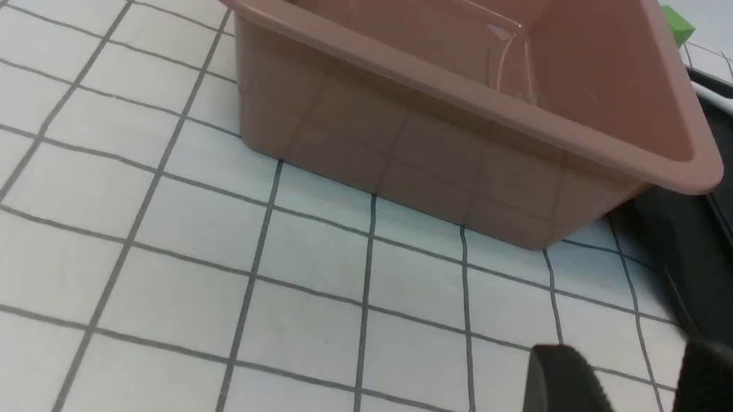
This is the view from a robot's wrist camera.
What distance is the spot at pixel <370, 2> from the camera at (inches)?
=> 17.4
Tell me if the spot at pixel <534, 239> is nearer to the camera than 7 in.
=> No.
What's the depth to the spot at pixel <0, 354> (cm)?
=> 20.2
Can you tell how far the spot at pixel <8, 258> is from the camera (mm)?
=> 225
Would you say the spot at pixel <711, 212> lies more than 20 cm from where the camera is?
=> Yes.
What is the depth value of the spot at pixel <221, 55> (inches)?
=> 13.6
